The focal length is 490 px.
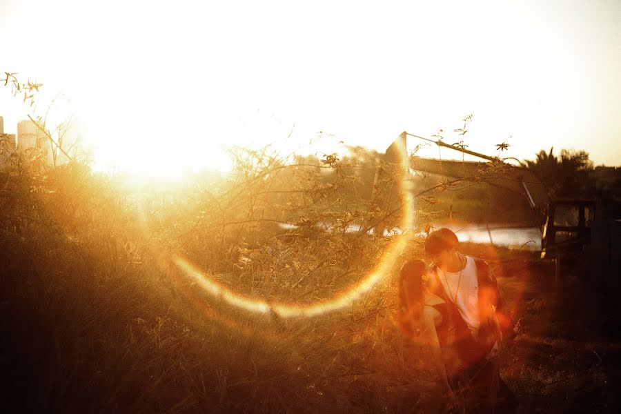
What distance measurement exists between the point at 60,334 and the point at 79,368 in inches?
12.6

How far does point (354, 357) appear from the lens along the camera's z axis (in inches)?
166

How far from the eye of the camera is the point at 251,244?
5.30 metres

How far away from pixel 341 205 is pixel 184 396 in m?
2.31

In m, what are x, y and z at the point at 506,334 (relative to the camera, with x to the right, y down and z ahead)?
(1.66, 1.08, 4.16)

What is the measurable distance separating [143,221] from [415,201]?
2.76 metres

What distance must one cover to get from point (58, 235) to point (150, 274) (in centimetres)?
81

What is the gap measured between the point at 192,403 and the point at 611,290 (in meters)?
8.83

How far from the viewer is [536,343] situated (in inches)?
251

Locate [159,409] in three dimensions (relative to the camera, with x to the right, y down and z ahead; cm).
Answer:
(-93, 125, 304)

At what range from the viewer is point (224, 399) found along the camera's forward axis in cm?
326

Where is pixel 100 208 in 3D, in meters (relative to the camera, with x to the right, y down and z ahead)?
(-1.91, 0.01, 4.48)

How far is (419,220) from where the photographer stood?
507 cm

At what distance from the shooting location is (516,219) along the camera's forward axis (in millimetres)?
17453

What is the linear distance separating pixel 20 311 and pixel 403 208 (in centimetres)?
326

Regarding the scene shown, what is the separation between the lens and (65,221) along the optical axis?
14.1 feet

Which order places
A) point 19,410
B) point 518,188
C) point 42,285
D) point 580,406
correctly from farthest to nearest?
point 518,188 > point 580,406 > point 42,285 > point 19,410

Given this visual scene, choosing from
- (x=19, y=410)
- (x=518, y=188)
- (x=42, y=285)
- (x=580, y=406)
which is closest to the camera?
(x=19, y=410)

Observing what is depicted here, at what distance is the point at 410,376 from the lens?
436 cm

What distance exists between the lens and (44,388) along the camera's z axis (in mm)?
2762

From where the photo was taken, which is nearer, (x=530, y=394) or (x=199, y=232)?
(x=530, y=394)

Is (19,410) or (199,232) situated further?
(199,232)

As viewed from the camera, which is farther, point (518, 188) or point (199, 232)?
point (518, 188)
